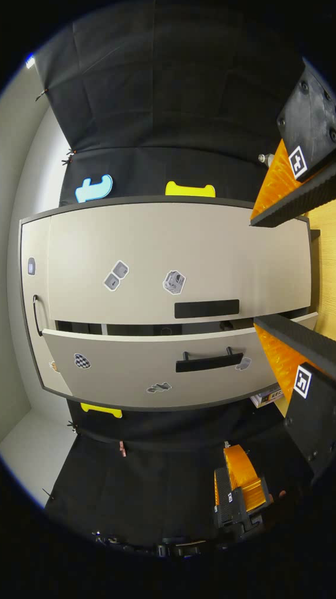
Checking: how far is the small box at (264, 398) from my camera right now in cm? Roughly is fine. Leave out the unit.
54

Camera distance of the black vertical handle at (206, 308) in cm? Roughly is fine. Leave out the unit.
38

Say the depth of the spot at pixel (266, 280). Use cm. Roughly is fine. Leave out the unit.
39

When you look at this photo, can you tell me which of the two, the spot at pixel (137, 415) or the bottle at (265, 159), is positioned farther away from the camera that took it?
spot at pixel (137, 415)

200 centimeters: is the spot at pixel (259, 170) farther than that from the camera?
no

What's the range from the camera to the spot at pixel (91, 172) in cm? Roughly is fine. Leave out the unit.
95

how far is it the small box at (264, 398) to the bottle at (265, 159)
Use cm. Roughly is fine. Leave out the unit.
89

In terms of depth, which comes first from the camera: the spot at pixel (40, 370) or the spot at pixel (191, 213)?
spot at pixel (191, 213)

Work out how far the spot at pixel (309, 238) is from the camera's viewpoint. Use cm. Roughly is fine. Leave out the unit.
38

